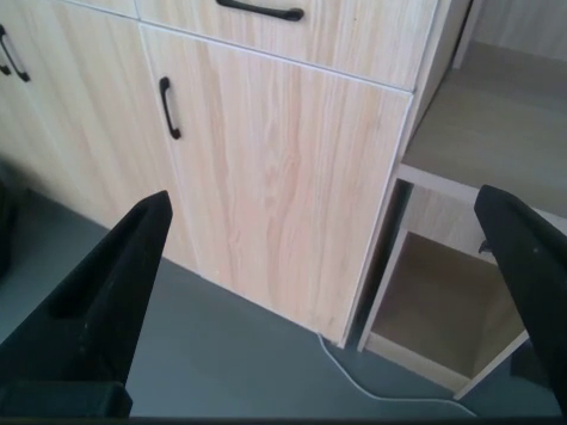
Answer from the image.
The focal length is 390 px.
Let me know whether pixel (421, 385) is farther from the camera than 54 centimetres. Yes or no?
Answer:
yes
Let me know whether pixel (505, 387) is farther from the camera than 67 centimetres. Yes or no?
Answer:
yes
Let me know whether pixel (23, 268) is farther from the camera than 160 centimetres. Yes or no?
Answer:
no
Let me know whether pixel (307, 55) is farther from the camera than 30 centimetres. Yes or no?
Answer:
yes
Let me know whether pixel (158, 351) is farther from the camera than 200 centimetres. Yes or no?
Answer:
no
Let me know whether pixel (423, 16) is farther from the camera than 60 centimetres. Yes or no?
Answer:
no
